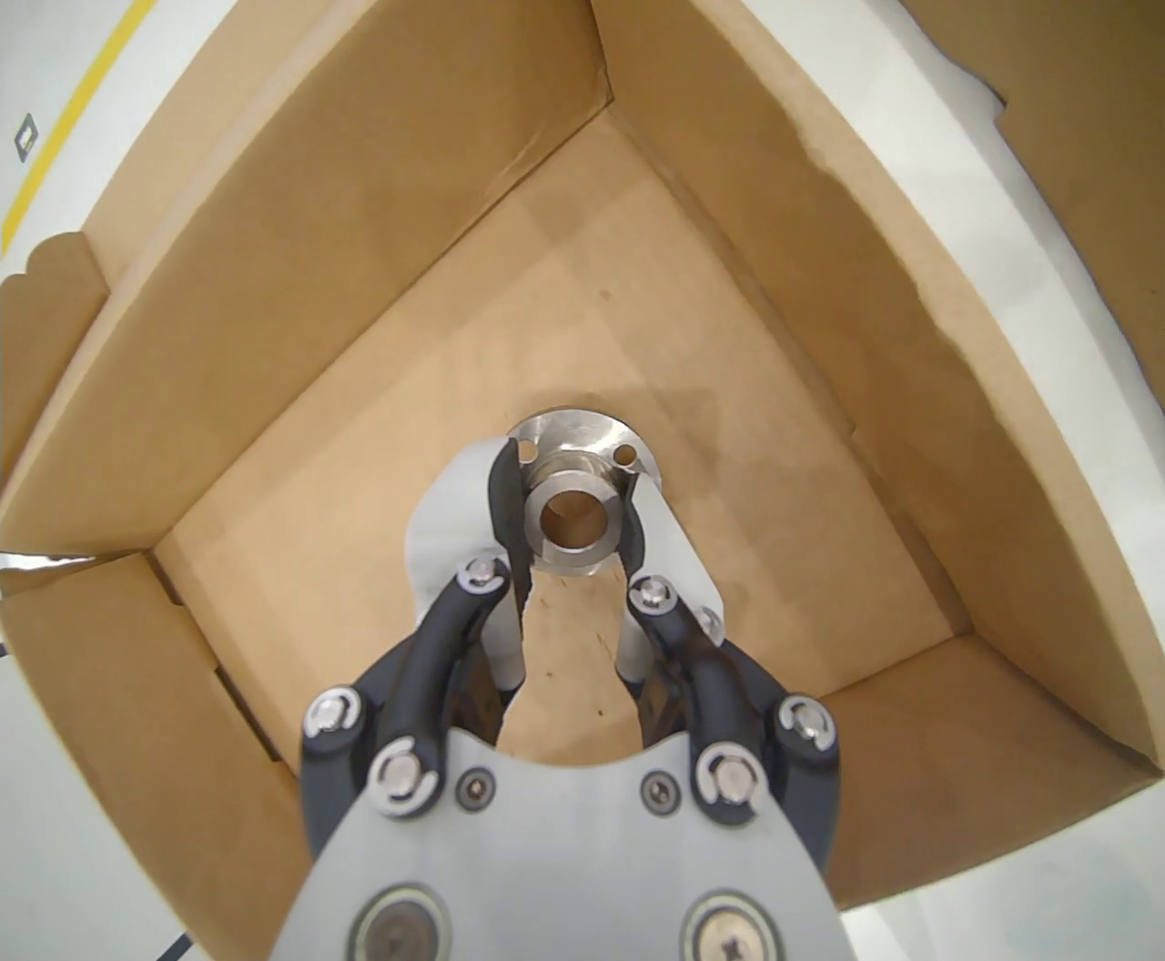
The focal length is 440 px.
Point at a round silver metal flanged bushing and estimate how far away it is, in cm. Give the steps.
Pixel: (580, 459)
Endpoints: (577, 409), (602, 566)
Span in pixels = √((602 - 577)² + (566 - 409)²) = 159 px
Actual span ≈ 5.0 cm
Depth = focal length · actual span / span in pixels = 440 · 5.0 / 159 = 13.8 cm
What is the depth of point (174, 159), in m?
0.25
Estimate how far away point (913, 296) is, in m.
0.07
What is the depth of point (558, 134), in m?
0.13
